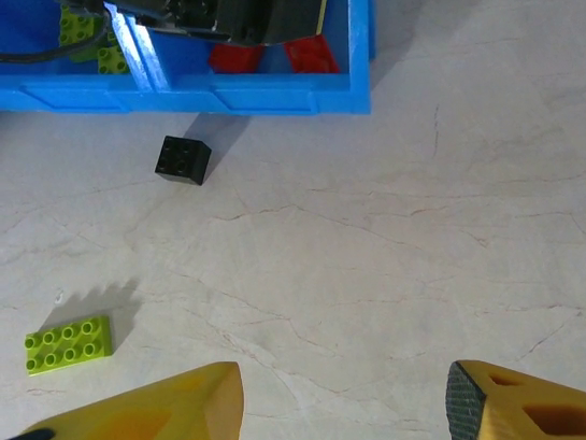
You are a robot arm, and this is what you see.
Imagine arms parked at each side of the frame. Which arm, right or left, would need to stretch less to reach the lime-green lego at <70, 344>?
left
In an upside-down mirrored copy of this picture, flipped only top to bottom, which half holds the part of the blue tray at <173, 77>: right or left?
left
